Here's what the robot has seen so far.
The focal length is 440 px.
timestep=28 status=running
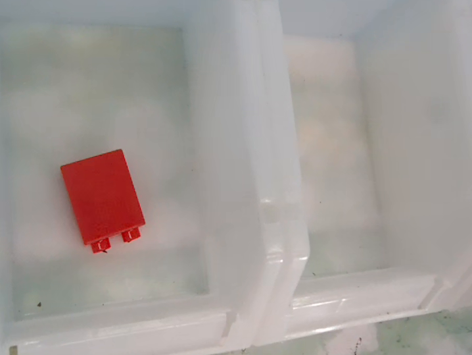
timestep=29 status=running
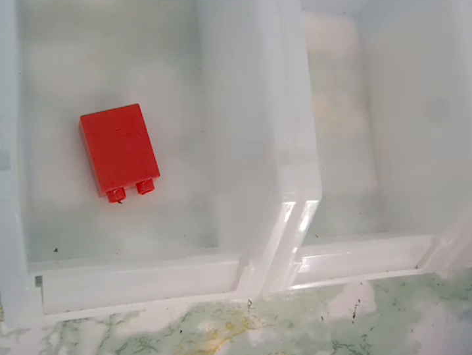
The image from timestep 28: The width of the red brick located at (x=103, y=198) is 32 mm.
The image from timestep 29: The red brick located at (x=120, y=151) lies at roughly 226 mm from the camera.
